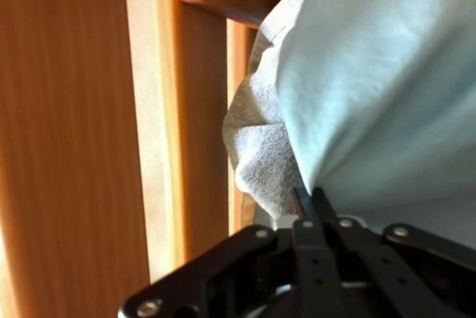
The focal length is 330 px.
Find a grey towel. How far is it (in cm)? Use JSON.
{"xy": [256, 139], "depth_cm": 36.5}
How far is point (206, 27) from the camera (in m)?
0.41
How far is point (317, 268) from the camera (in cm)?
9.4
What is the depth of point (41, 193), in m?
0.22
